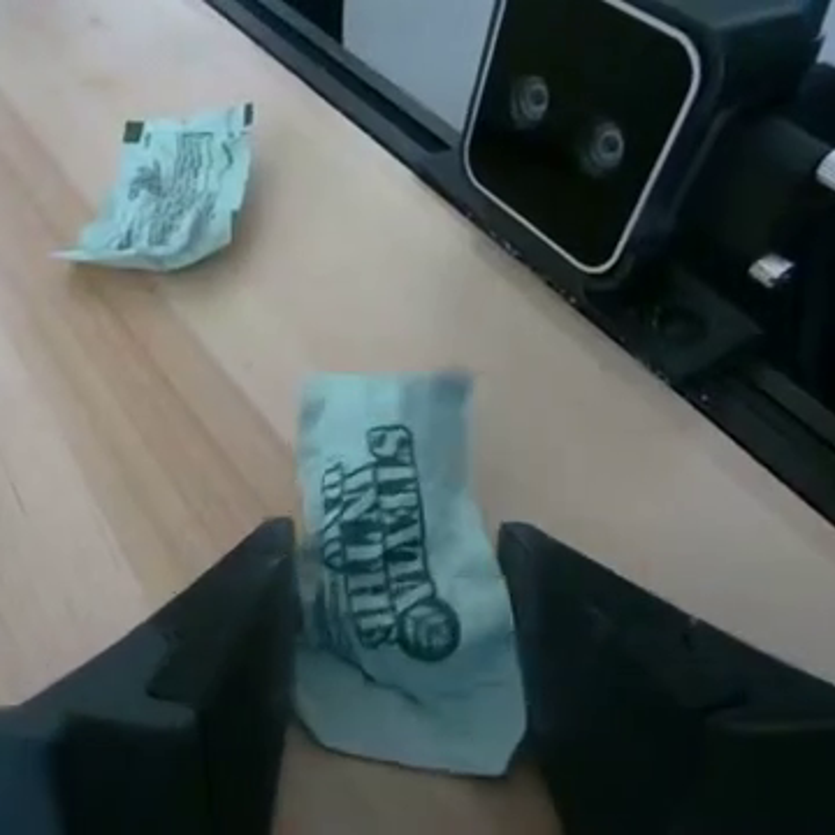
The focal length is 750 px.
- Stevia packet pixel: 388,569
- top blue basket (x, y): no top blue basket in view
